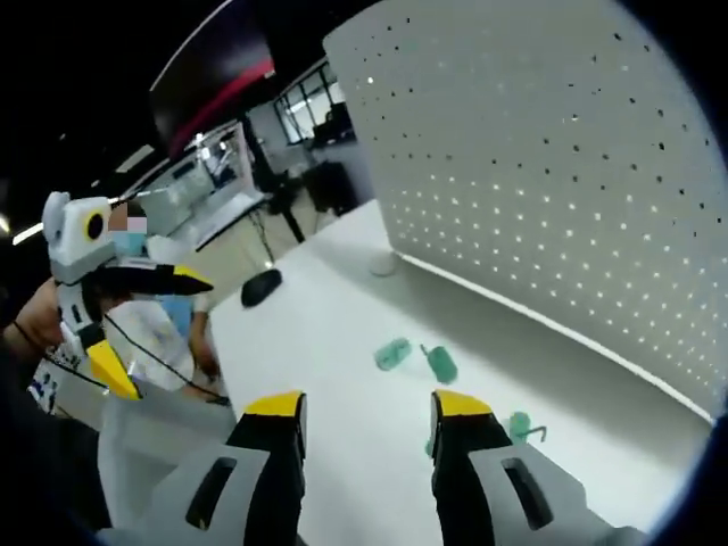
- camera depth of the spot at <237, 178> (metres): 3.658
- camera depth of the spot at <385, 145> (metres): 0.264
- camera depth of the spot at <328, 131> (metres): 2.395
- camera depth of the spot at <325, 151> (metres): 2.406
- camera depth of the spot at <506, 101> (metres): 0.128
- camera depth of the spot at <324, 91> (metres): 3.881
